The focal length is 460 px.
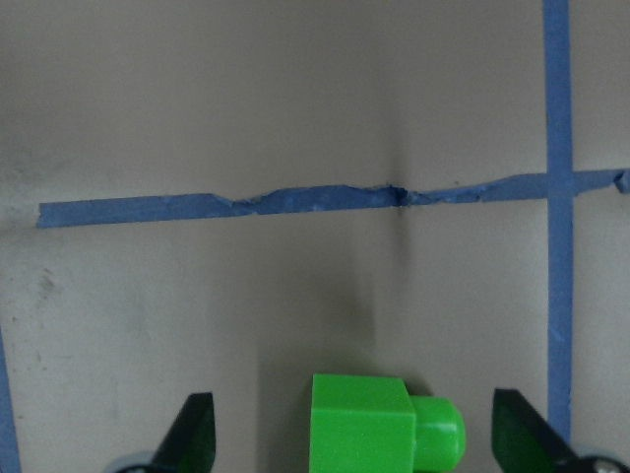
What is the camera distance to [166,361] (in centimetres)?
19.5

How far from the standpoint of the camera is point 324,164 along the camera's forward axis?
0.184 meters

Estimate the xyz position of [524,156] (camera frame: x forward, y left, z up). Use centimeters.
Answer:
(18.2, -8.2, 3.2)

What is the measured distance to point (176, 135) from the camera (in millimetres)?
184

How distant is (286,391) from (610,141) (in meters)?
0.166

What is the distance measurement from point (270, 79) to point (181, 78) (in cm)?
3.5

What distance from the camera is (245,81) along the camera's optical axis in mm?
181

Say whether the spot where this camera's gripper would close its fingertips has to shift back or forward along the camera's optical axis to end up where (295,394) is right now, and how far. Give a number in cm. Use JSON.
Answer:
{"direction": "forward", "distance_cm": 3.5}

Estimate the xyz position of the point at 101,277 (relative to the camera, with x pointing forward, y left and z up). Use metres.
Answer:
(0.191, 0.090, -0.017)

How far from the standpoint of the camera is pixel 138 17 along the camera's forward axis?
0.179 metres

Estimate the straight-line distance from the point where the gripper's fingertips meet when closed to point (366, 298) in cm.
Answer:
4.5

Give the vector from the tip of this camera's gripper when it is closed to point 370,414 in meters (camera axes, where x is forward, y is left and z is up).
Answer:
(0.003, -0.007, -0.006)

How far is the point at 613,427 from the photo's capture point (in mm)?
194

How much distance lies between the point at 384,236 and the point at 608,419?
125 mm

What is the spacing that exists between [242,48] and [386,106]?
0.061 metres

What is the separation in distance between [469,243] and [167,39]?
5.70 inches

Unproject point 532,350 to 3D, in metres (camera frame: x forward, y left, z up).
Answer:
(0.191, -0.090, -0.047)

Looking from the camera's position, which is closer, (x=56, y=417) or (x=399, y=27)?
(x=399, y=27)

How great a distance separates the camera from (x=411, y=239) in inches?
7.34

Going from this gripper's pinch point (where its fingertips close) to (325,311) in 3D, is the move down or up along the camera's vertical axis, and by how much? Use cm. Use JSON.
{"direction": "up", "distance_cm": 2.6}

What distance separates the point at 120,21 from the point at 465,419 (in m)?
0.215

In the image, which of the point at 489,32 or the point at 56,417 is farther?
the point at 56,417

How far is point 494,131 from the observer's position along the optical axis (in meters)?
0.181

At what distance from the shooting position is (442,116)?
181 millimetres
